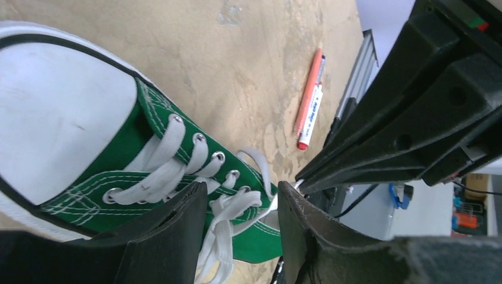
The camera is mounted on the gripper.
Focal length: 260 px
<question>Scanning the photo from its right edge to its left, does the centre come before or after the shoe at 105,149? Format: JSON</question>
<answer>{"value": "before"}</answer>
<question>Is it correct to say that the shoe at 105,149 sits farther from the camera than the marker at 303,141? Format: JSON</question>
<answer>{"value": "no"}</answer>
<question>If the robot visits the marker at 303,141 first and then the shoe at 105,149, which way does it travel between them, left or right? Format: JSON</question>
<answer>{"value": "left"}</answer>
